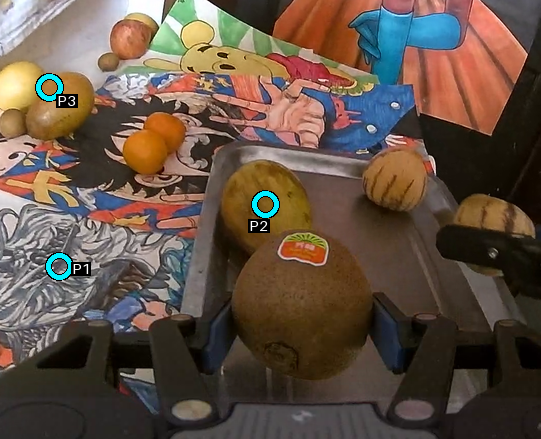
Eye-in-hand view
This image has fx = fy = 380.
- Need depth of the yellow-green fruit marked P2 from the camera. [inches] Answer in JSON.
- {"result_in": 8.2}
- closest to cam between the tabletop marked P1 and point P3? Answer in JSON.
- {"result": "tabletop marked P1"}
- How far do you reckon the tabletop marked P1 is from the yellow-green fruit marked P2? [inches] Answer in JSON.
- {"result_in": 4.8}
